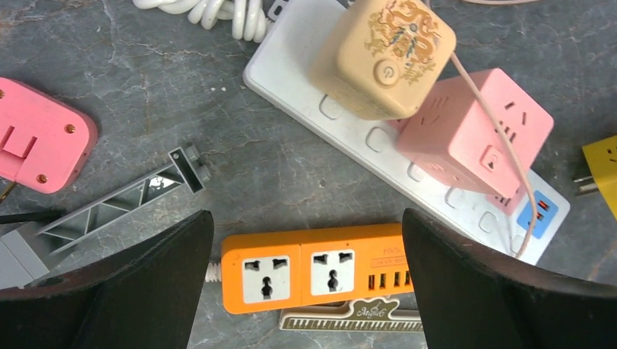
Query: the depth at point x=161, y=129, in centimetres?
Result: 23.0 cm
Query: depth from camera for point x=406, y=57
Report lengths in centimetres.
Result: 17.1 cm
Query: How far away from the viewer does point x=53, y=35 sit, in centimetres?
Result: 20.7 cm
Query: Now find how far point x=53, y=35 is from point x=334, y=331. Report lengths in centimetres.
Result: 30.2 cm
